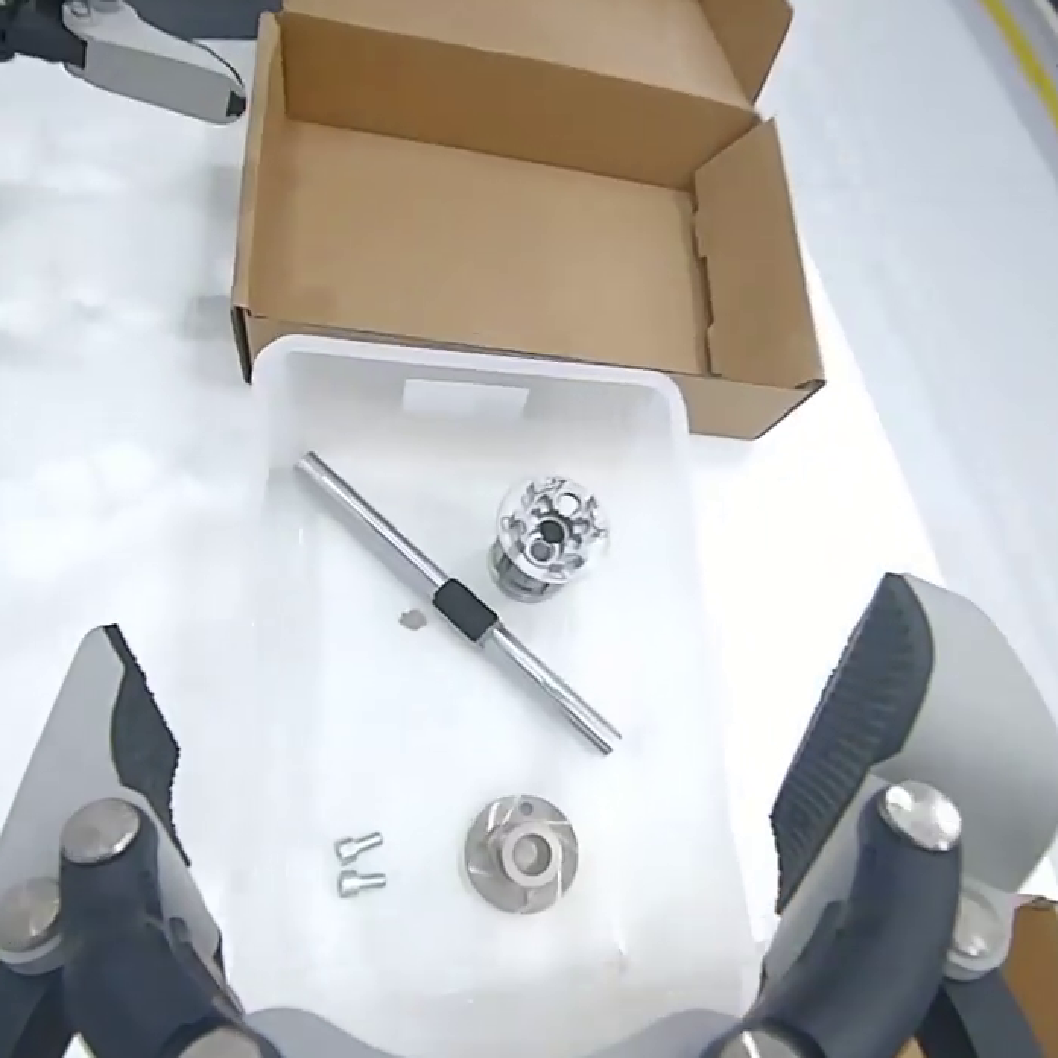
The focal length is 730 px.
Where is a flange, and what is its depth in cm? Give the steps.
Location: (519, 855)
Opposite edges: (462, 854), (578, 854)
Size in pixels = 578 - 462 = 116 px
Physical size ~ 5.7 cm
Distance from the camera = focal length * physical size / size in pixels = 730 * 5.7 / 116 = 35.9 cm
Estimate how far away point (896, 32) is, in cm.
154.1
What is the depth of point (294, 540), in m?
0.377
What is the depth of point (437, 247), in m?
0.461
